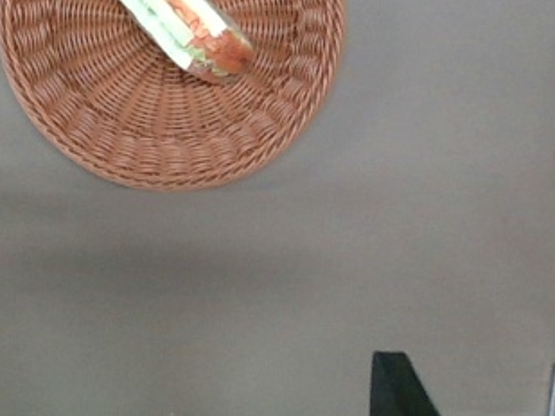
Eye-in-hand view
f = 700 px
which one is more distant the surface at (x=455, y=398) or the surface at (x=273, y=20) The surface at (x=455, y=398)
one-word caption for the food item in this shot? Sandwich
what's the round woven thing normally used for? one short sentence It's normally used for holding or serving food such as bread.
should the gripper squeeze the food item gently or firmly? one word Gently
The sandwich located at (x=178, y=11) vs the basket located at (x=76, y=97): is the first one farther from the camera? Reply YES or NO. NO
